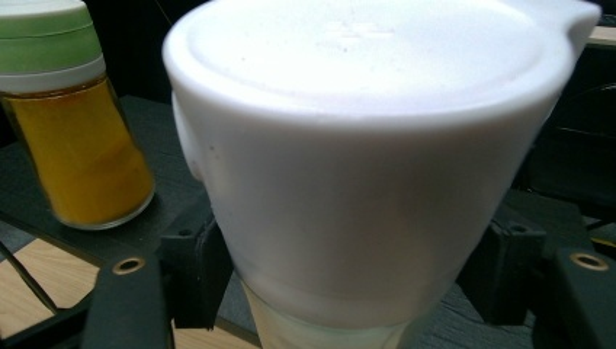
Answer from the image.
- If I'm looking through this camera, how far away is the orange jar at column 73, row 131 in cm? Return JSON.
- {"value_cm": 20.2}
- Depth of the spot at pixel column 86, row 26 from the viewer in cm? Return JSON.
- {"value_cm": 18.9}
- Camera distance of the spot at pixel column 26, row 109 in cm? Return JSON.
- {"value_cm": 19.0}
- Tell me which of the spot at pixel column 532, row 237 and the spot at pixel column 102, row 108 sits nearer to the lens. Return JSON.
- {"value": "spot at pixel column 532, row 237"}
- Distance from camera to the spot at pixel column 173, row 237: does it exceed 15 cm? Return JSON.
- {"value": false}
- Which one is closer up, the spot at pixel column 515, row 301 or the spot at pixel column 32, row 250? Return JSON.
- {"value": "spot at pixel column 515, row 301"}
